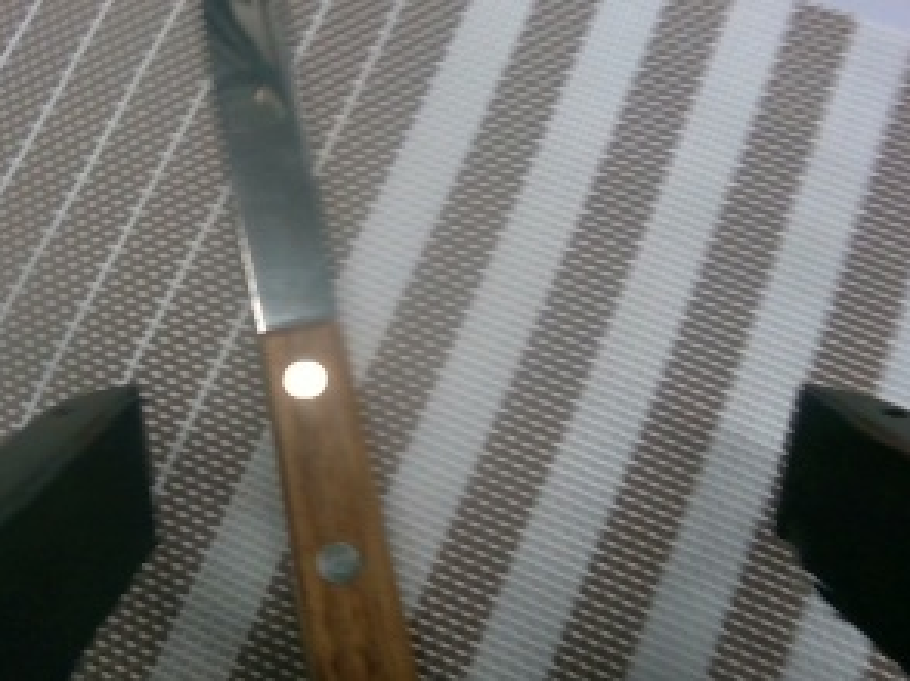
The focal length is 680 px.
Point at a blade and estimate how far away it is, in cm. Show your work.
Position in the image: (286, 255)
Opposite edges: (234, 167), (304, 155)
Apparent size = √((304 - 234)² + (167 - 155)²) = 71 px
True size ≈ 1.2 cm
Depth = focal length × true size / apparent size = 680 × 1.2 / 71 = 11.5 cm
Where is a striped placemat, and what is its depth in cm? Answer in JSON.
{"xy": [688, 205], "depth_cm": 11.8}
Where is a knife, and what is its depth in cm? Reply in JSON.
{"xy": [351, 605], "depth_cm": 9.5}
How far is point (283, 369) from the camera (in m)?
0.10
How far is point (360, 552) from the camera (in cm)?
9.6
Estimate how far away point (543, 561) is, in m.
0.11
